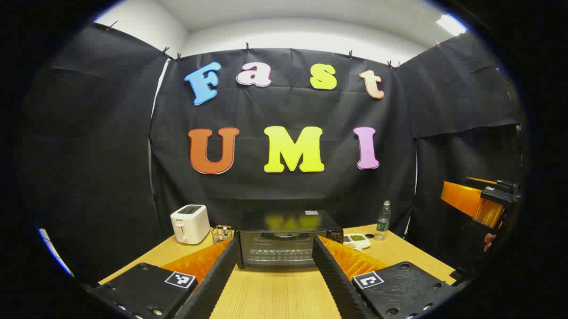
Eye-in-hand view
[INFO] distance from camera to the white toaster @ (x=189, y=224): 531 millimeters
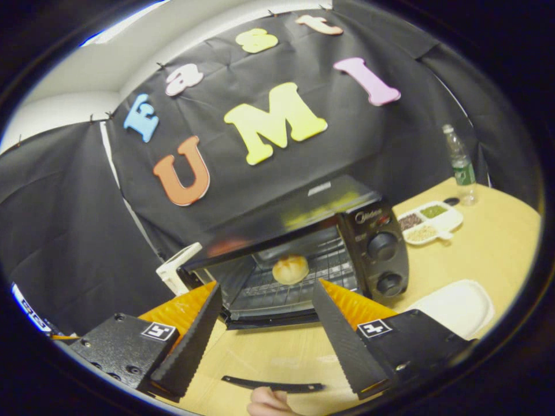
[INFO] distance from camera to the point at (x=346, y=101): 556 millimeters
